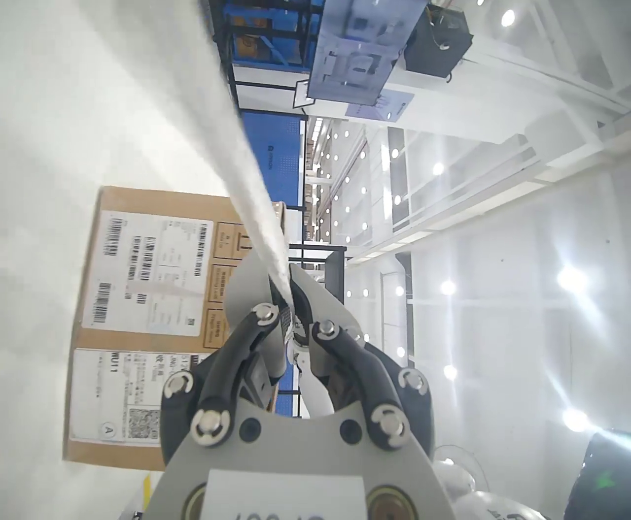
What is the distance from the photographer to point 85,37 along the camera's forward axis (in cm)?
15.5

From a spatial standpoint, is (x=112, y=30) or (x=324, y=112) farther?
(x=324, y=112)

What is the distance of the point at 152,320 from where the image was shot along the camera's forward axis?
0.19m

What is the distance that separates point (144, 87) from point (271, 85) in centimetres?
367.5

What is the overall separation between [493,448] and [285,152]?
6.15 metres

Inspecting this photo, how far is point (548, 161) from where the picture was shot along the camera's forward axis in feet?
9.13

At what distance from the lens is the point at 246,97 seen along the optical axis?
132.49 inches

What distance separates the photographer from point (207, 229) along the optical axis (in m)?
0.21

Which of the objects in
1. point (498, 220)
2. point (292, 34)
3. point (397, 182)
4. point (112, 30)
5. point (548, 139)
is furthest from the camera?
point (397, 182)

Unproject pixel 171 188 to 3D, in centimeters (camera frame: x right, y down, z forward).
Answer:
(-19.2, -11.2, 34.2)

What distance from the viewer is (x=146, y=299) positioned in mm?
193

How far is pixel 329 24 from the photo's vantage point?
1903 millimetres

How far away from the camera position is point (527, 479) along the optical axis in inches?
122.61

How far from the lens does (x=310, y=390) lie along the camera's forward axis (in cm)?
58.9

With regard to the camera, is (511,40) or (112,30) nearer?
(112,30)

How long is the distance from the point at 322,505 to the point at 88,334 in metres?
0.23

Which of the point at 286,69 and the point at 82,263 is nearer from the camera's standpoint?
the point at 82,263

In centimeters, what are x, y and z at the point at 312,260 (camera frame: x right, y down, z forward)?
(6.8, -2.1, 147.0)

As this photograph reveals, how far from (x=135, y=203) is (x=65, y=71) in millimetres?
103

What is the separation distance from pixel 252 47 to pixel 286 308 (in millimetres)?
3622

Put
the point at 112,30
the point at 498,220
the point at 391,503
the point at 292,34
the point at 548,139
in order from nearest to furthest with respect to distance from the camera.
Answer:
1. the point at 391,503
2. the point at 112,30
3. the point at 292,34
4. the point at 548,139
5. the point at 498,220

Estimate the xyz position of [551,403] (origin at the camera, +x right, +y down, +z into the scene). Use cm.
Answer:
(369.0, 204.4, 310.5)

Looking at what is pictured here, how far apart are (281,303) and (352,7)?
2711 mm
